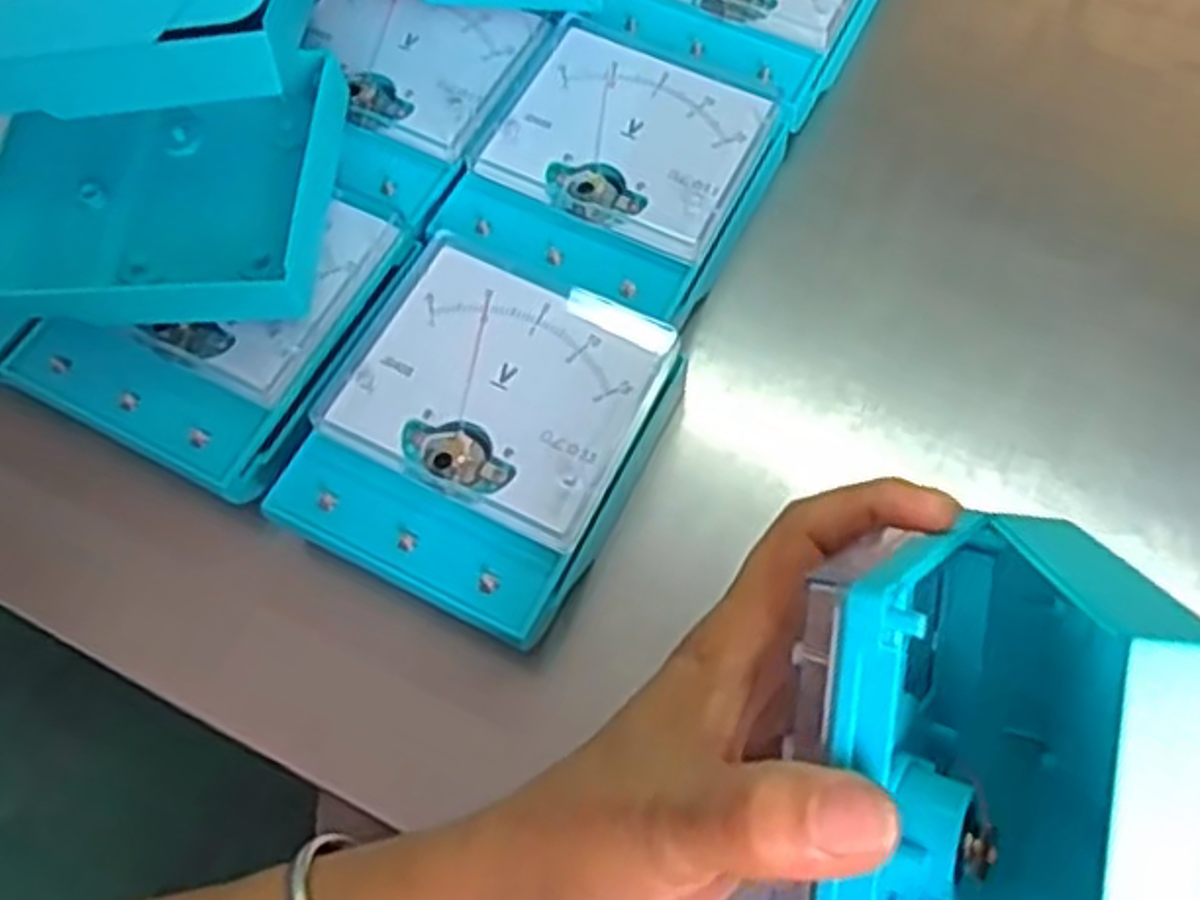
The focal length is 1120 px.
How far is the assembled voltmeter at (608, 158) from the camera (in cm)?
44.2
